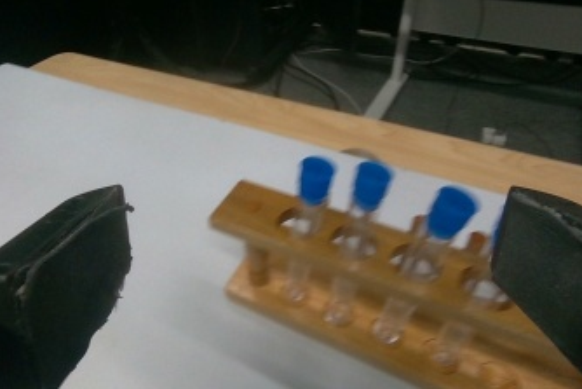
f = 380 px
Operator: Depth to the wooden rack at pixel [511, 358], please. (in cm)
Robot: Around 20.9 cm.
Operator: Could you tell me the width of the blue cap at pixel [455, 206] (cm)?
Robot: I'd put it at 1.5 cm.
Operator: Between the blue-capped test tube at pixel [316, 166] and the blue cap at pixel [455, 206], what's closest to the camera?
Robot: Going with the blue cap.
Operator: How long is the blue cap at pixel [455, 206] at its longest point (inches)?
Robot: Maybe 0.9 in.
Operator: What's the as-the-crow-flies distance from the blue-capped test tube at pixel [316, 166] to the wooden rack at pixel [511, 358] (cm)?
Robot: It's about 16.0 cm.
